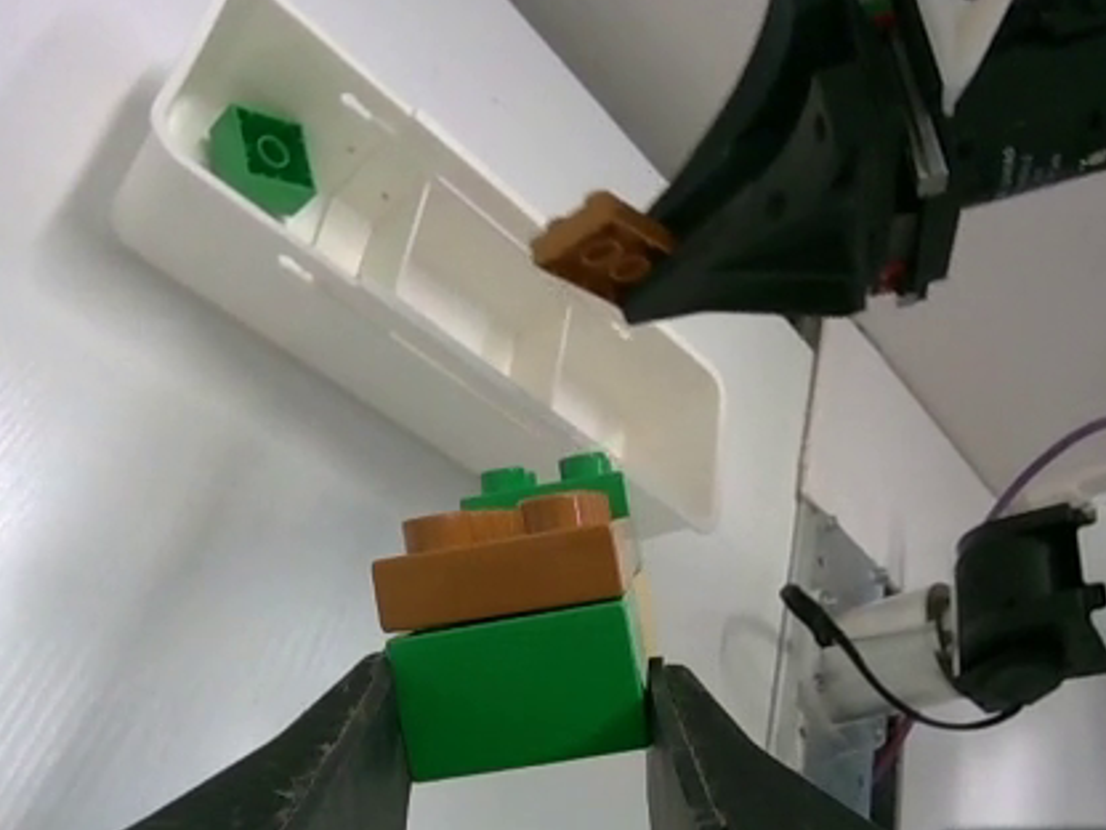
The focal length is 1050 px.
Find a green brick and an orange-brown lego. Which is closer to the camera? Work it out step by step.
Green brick: pixel (527, 687), depth ≈ 13.4 cm
Orange-brown lego: pixel (604, 248), depth ≈ 32.6 cm
Depths: 13.4 < 32.6
Closer to the camera: green brick
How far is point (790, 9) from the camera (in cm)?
26.8
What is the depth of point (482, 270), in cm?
47.1
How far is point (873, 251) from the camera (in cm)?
31.0
